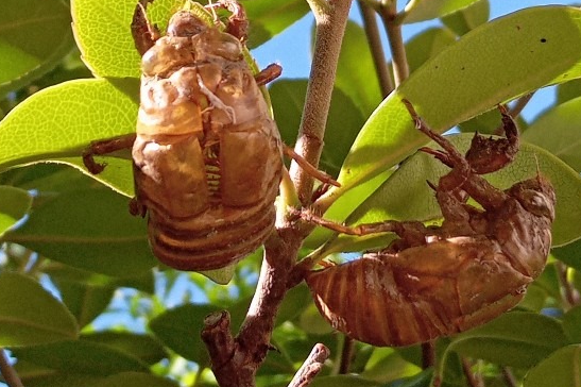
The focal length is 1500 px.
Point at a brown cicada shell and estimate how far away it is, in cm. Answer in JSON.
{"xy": [201, 141], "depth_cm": 16.8}
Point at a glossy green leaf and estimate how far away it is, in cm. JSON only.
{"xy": [486, 79], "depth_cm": 18.4}
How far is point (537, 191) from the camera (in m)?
0.197
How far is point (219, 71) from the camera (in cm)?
17.4
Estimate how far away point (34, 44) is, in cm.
22.8
